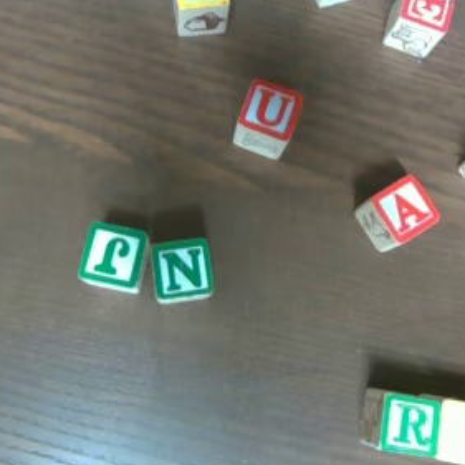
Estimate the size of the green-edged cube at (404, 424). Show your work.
Real span ≈ 4.0 cm
Edge pixels: (361, 417), (439, 430)
Span in the image = sqrt((439 - 361)^2 + (430 - 417)^2) = 79 px
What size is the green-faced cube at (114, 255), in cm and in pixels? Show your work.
Real span ≈ 3.1 cm
Edge pixels: (108, 286), (120, 226)
Span in the image = sqrt((120 - 108)^2 + (286 - 226)^2) = 61 px
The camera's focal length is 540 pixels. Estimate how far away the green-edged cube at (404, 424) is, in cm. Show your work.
Depth = focal length * real span / span in the image = 540 * 4.0 / 79 = 27.3 cm
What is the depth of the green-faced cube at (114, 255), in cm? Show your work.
Depth = focal length * real span / span in the image = 540 * 3.1 / 61 = 27.4 cm
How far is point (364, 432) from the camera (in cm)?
29.1
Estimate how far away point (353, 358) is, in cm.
30.3
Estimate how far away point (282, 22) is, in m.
0.342
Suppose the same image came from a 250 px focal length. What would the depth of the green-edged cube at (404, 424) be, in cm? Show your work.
Depth = focal length * real span / span in the image = 250 * 4.0 / 79 = 12.7 cm
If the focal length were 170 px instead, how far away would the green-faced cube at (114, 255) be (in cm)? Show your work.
Depth = focal length * real span / span in the image = 170 * 3.1 / 61 = 8.6 cm
